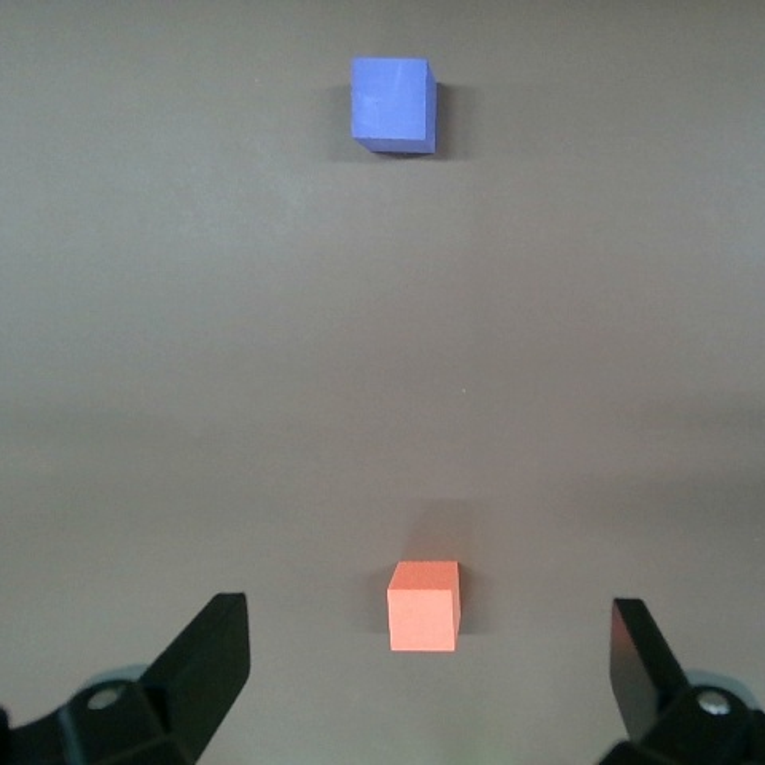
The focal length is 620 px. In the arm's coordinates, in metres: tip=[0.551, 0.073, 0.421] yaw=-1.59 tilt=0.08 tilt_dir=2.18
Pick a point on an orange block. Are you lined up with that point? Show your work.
Orange block: pixel (424, 598)
Going straight down, the gripper lands at: (490, 373)
Offset right in the picture ≈ -0.060 m
Offset up in the picture ≈ -0.200 m
Picture right, in the arm's axes = (cos(yaw), sin(yaw)) = (cos(-1.59), sin(-1.59)) = (-0.019, -1.000)
Picture up, in the arm's axes = (-sin(yaw), cos(yaw)) = (1.000, -0.019)
Move = offset right · picture right + offset up · picture up = -0.060 · (-0.019, -1.000) + (-0.200) · (1.000, -0.019) = (-0.199, 0.064) m
Target = tip + move = (0.551, 0.073) + (-0.199, 0.064) = (0.352, 0.137) m
Length of the move = √((-0.199)² + 0.064²) = 0.209 m
Lined up (within 0.02 m)? 0.209 ≥ 0.02, so no
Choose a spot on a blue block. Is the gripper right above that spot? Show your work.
Blue block: pixel (392, 88)
Going straight down, the gripper lands at: (490, 373)
Offset right in the picture ≈ -0.073 m
Offset up in the picture ≈ 0.238 m
Picture right, in the arm's axes = (cos(yaw), sin(yaw)) = (cos(-1.59), sin(-1.59)) = (-0.019, -1.000)
Picture up, in the arm's axes = (-sin(yaw), cos(yaw)) = (1.000, -0.019)
Move = offset right · picture right + offset up · picture up = -0.073 · (-0.019, -1.000) + 0.238 · (1.000, -0.019) = (0.239, 0.068) m
Target = tip + move = (0.551, 0.073) + (0.239, 0.068) = (0.790, 0.141) m
Length of the move = √(0.239² + 0.068²) = 0.248 m
Lined up (within 0.02 m)? 0.248 ≥ 0.02, so no
